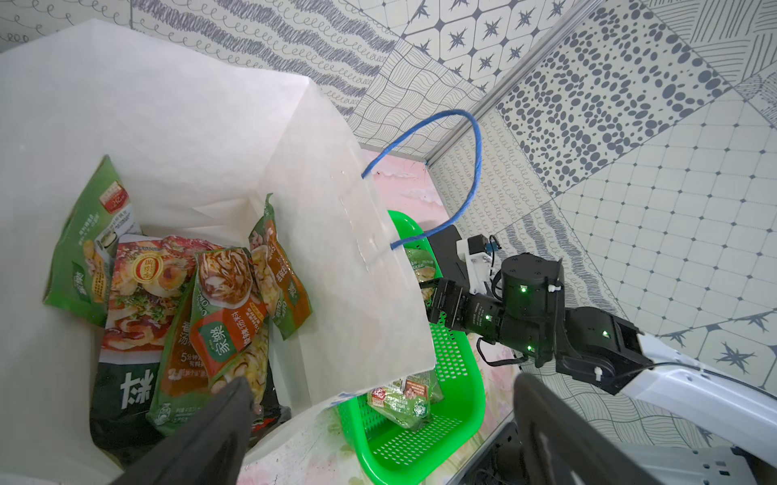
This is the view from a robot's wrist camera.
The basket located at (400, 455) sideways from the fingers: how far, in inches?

right by 0.9

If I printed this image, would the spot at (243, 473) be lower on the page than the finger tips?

yes

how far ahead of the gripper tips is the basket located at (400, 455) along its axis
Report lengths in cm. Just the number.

13.6

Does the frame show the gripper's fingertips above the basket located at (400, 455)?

yes

